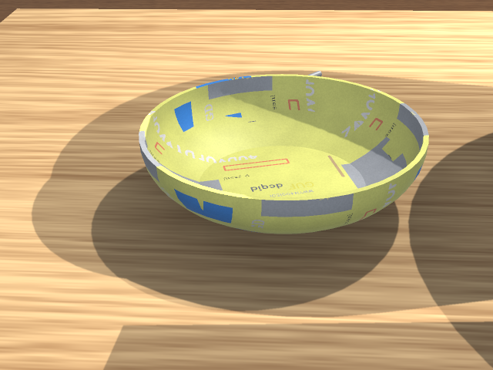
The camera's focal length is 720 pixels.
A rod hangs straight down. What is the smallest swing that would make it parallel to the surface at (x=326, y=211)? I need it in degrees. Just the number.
12
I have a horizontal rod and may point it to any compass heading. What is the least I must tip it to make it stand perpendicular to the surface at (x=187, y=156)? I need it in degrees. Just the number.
54
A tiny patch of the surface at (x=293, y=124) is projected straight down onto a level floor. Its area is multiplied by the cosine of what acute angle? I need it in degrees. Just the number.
36
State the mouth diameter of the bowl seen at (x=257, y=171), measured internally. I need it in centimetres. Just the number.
12.7
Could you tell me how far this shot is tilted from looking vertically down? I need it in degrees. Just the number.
60
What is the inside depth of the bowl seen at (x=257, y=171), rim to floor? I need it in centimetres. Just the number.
3.0
